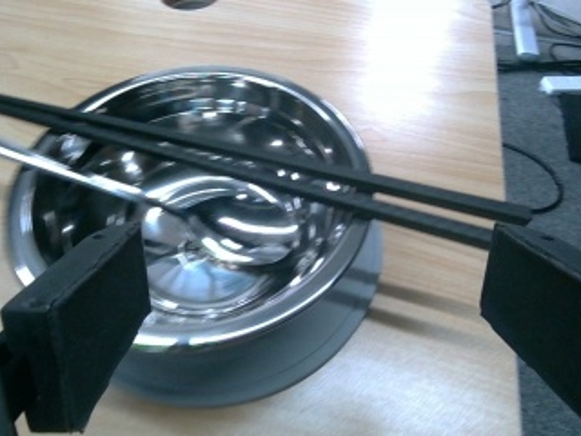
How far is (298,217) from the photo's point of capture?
0.603 feet

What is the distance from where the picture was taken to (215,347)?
0.117 m

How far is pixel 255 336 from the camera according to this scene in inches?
4.70

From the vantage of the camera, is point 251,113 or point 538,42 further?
point 538,42

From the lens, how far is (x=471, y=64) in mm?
290

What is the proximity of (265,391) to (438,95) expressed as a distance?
0.218 metres

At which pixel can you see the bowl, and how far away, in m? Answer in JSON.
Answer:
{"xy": [178, 284], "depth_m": 0.172}

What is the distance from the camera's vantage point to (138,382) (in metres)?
0.150

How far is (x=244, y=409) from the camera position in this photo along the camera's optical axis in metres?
0.149

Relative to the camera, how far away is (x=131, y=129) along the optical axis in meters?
0.160

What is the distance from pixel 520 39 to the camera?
1.455m

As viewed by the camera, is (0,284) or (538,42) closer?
(0,284)

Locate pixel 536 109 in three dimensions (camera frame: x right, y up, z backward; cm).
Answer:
(77.5, 34.1, -125.9)

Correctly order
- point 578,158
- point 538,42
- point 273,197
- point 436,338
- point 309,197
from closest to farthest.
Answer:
point 309,197, point 436,338, point 273,197, point 578,158, point 538,42

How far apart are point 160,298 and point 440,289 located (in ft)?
0.409

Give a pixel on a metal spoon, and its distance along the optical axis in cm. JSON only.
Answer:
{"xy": [66, 171], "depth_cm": 15.3}

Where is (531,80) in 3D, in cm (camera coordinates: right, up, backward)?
(81.1, 46.3, -134.7)

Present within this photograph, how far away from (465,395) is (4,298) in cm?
19.9

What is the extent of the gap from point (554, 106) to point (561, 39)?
1.337 ft
